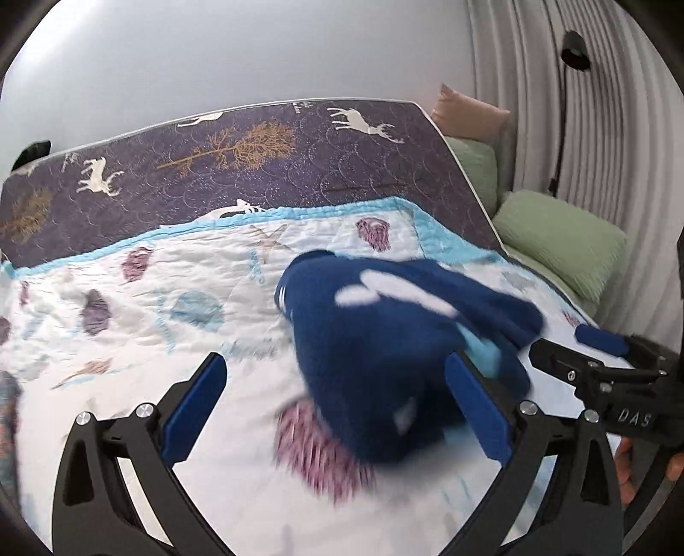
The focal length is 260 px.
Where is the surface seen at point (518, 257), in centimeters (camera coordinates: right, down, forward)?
(62.4, -7.6, 76.1)

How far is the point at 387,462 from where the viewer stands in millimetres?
152

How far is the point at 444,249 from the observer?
2.162 feet

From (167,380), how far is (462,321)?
333 mm

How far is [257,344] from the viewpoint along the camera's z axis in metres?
0.335

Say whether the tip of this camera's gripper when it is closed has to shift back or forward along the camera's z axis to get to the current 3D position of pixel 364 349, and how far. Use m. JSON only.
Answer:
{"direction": "forward", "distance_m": 0.029}

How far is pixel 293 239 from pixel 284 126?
1.596 ft

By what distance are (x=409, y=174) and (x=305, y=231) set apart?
42.4 cm

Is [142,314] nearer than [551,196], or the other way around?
[142,314]

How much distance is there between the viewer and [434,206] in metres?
0.752

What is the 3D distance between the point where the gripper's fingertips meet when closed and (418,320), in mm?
64

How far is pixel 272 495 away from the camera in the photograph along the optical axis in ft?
0.463

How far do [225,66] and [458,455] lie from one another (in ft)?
4.038

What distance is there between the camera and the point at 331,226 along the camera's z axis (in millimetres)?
616

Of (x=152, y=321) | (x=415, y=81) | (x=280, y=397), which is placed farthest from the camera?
(x=415, y=81)

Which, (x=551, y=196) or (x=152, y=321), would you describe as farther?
(x=551, y=196)

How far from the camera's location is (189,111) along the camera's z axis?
2.422ft

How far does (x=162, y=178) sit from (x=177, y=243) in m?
0.319

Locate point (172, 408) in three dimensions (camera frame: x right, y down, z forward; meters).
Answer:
(-0.054, 0.042, 0.066)

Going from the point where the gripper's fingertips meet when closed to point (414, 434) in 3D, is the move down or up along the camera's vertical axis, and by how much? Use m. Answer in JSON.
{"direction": "down", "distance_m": 0.070}

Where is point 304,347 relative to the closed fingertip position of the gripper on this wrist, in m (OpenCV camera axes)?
(-0.028, 0.020, 0.074)

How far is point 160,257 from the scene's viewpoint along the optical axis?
1.551ft

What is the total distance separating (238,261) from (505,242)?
36.69 inches

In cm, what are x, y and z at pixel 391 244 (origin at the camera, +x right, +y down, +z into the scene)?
(12.9, -8.5, 63.3)

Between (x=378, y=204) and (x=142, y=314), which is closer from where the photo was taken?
(x=142, y=314)

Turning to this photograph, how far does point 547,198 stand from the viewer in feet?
2.477

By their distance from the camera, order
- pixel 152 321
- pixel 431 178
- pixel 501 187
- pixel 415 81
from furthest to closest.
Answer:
1. pixel 501 187
2. pixel 415 81
3. pixel 431 178
4. pixel 152 321
